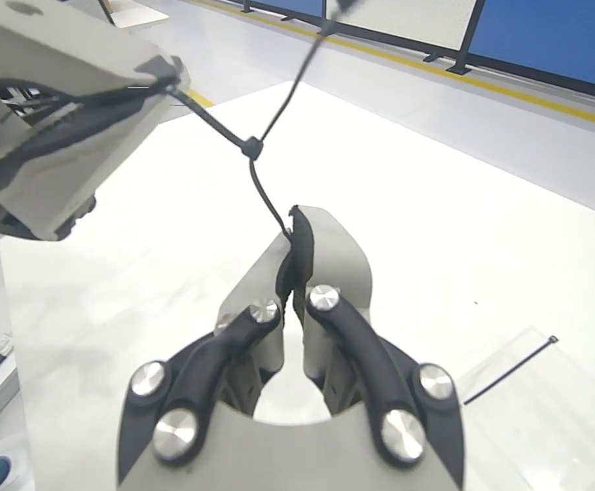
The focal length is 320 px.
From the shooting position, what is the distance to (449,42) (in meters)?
2.04

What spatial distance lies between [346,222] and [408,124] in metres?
1.59

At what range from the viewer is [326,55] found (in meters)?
2.32

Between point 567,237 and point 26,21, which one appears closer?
point 26,21

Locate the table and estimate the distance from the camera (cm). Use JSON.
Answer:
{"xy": [465, 217], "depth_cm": 35.9}

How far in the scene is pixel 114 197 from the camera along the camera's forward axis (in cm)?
40.5

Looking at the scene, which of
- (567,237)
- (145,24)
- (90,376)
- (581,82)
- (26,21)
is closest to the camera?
(26,21)

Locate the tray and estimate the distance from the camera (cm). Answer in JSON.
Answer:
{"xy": [583, 466], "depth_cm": 20.5}

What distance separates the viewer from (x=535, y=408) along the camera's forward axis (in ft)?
0.75

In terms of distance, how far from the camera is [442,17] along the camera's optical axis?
6.502 feet

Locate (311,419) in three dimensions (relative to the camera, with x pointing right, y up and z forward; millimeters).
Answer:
(12, -132, 229)

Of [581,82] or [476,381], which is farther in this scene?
[581,82]

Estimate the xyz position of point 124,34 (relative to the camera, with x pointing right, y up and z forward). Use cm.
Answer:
(-4.0, 5.0, 6.7)

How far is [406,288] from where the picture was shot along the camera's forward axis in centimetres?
30.1

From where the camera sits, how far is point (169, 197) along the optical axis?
402 millimetres

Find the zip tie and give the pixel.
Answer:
(251, 147)

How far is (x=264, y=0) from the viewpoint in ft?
9.87

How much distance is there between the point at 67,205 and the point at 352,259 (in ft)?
0.26

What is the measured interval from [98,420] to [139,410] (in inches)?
8.99

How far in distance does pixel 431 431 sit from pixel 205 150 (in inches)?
19.17
